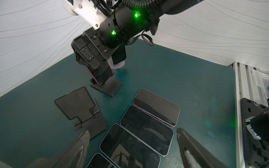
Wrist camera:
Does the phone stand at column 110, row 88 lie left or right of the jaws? Left
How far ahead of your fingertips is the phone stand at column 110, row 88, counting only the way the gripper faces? 24.6 centimetres
